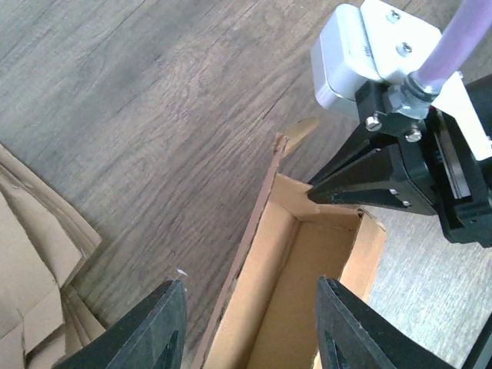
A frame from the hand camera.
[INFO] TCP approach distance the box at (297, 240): 17.3cm
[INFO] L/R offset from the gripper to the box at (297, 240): Right: 4.7cm
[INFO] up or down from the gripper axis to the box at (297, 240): Down
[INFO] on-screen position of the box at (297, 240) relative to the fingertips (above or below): Above
